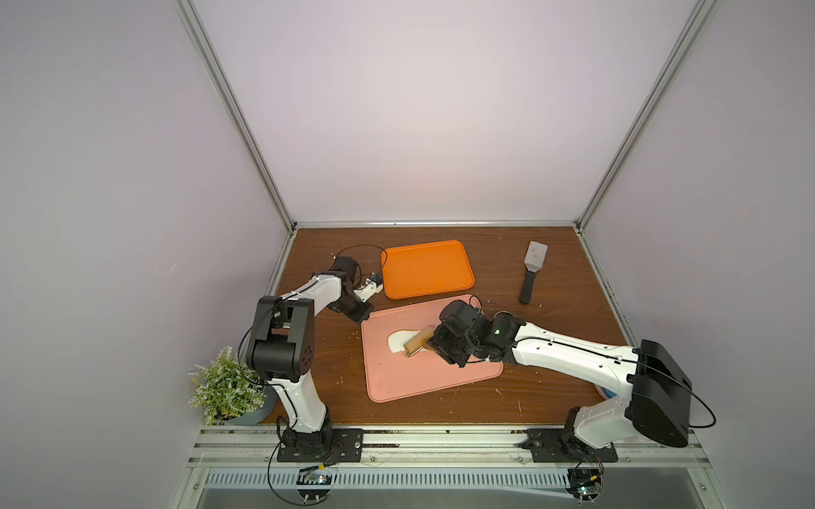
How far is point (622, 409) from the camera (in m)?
0.506
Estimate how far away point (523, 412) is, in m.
0.796
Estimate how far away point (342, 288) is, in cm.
72.9
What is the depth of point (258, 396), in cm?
70.1
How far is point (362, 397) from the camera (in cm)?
82.9
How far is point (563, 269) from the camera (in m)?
1.107
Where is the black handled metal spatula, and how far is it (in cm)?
(534, 258), 112.4 cm
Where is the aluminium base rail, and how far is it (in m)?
(382, 447), 0.759 m
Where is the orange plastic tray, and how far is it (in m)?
(429, 269), 1.129 m
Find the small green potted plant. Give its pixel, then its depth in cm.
(229, 389), 66.9 cm
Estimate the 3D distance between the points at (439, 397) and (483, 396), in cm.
11.9
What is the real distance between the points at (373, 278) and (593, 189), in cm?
87.5
